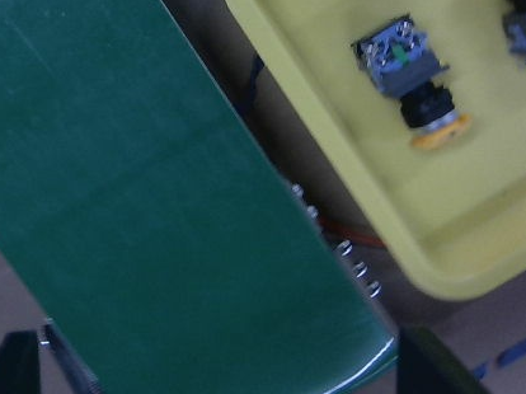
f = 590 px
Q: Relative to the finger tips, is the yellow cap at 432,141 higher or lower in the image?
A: The yellow cap at 432,141 is higher in the image.
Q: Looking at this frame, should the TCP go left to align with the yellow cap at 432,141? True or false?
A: False.
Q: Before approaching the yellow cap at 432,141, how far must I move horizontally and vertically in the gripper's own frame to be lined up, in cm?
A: It's 14.0 cm right and 3.4 cm up in the gripper's frame.
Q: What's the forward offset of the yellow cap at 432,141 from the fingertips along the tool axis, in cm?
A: Close to 18.6 cm.
